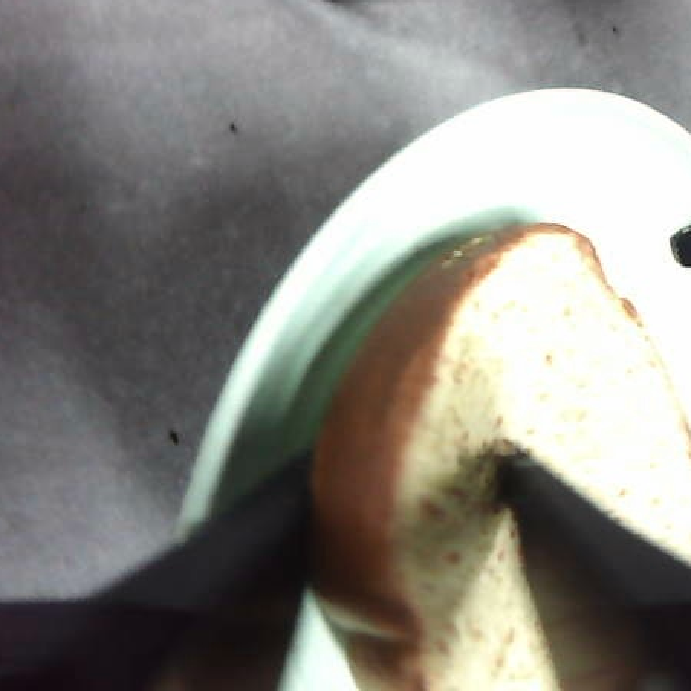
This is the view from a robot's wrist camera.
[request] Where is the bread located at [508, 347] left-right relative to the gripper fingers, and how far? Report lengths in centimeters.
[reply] right: 1.7 centimeters
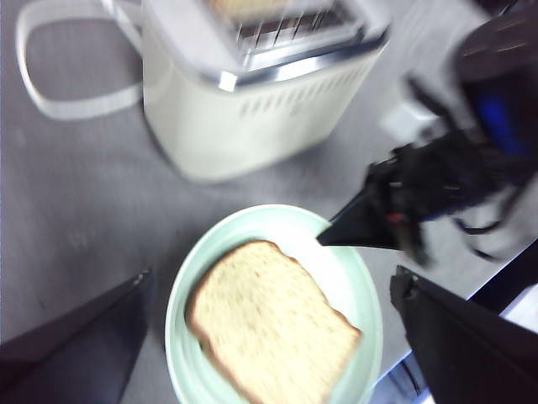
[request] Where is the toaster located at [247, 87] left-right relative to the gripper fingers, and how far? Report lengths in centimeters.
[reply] left: 2.5 centimeters
